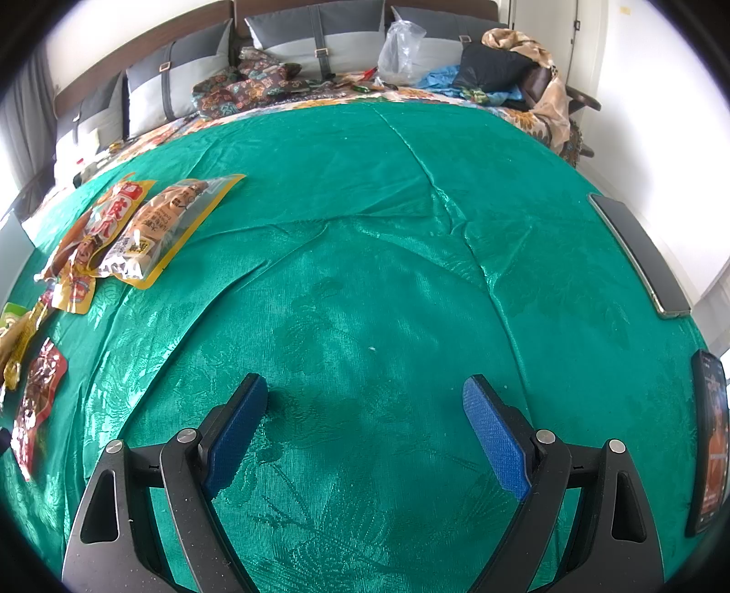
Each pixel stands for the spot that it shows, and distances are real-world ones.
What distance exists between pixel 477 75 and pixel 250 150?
971mm

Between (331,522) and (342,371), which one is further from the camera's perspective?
(342,371)

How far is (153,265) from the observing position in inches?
5.90

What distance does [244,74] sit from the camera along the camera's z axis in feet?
2.56

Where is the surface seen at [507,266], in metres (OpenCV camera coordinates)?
(0.091, -0.022, 0.157)

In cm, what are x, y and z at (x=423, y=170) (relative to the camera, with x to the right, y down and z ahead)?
(5.6, -11.8, 23.1)

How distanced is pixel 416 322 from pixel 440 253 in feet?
0.17

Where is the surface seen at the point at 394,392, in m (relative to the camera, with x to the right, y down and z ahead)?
(0.015, 0.039, 0.114)

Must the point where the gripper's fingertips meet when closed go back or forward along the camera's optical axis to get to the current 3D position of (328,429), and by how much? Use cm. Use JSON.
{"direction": "back", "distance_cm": 2.4}

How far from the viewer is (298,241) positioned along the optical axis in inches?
6.77

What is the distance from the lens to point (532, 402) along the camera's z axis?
10.6cm

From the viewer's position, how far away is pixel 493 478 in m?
0.09

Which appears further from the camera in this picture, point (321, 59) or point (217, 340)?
point (321, 59)

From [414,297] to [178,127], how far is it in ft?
3.45

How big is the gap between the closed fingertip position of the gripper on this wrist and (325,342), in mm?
24

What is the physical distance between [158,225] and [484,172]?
0.941 feet

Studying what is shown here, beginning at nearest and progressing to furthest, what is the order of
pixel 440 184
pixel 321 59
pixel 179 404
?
pixel 179 404, pixel 440 184, pixel 321 59

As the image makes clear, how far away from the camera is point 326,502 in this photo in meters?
0.09

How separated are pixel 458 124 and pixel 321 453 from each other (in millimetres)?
418

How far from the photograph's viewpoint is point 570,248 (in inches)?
6.65

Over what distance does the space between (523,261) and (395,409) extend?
0.12 metres

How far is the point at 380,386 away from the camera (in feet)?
0.38

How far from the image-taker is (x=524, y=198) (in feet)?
0.68

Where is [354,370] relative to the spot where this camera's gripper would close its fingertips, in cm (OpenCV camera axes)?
(-0.4, -0.6, -0.8)

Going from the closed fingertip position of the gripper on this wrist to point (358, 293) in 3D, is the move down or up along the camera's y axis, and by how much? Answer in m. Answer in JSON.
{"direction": "up", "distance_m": 0.040}

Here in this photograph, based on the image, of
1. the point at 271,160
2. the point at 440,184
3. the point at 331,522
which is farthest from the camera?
the point at 271,160

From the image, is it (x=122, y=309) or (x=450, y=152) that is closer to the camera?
(x=122, y=309)
